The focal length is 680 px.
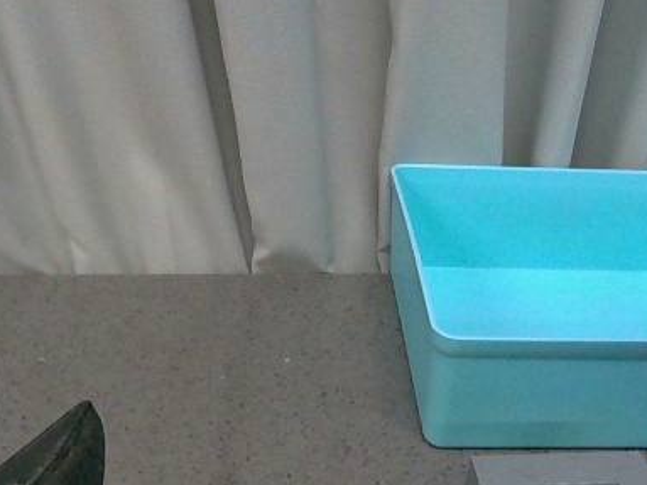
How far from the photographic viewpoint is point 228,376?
0.503 meters

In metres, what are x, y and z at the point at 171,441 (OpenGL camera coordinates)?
(-0.102, -0.134, -0.442)

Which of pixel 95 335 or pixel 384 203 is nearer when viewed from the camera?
pixel 95 335

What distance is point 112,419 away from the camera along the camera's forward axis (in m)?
0.458

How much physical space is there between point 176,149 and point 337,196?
146mm

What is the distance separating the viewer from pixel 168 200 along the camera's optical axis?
594 millimetres

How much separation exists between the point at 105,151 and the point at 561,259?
0.425m

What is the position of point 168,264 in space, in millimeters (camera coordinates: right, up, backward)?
(-144, -21, -624)

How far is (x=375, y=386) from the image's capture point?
19.61 inches

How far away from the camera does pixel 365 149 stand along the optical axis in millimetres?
592

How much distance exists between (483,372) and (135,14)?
35.3cm

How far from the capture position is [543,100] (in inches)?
22.61

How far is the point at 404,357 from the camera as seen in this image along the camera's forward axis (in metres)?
0.528

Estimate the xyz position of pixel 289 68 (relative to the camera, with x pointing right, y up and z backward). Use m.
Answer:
(-0.026, 0.130, -0.517)

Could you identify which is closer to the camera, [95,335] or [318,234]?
[95,335]

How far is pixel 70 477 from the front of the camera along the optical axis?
0.082 meters

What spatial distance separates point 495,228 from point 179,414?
12.96 inches

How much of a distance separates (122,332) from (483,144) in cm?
34.1

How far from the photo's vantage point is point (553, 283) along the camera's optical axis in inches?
24.59

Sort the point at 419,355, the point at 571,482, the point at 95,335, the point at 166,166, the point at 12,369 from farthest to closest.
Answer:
the point at 166,166 → the point at 95,335 → the point at 12,369 → the point at 419,355 → the point at 571,482

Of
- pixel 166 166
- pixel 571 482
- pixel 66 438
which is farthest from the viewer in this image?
pixel 166 166

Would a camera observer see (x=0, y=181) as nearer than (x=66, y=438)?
No
